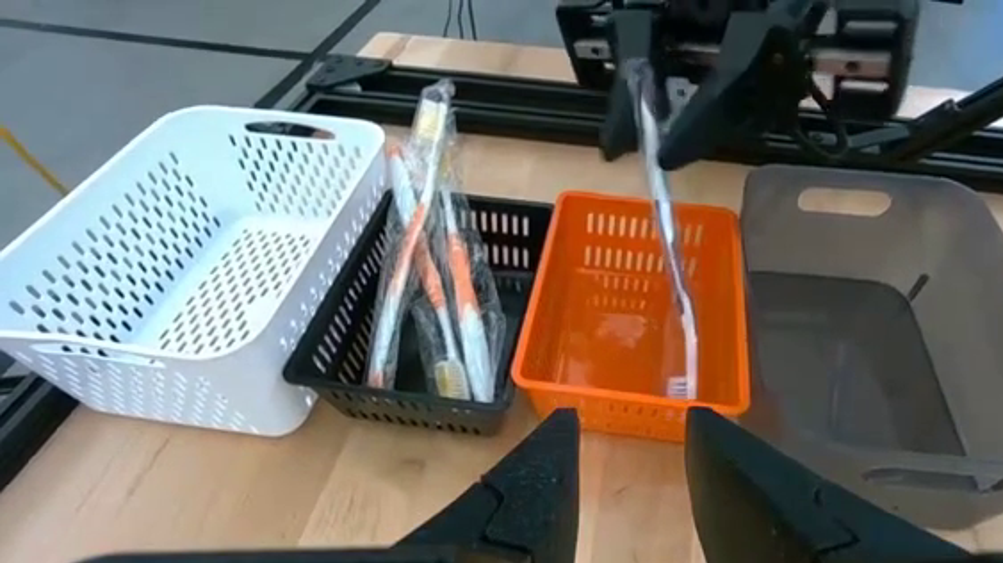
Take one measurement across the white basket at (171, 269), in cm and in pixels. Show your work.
True size ≈ 15.1 cm
Edge pixels: (21, 235), (330, 281)
Apparent size = √((330 - 21)² + (281 - 235)²) = 312 px
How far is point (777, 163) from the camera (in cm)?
47.8
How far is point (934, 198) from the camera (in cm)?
34.7
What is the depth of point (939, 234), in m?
0.35
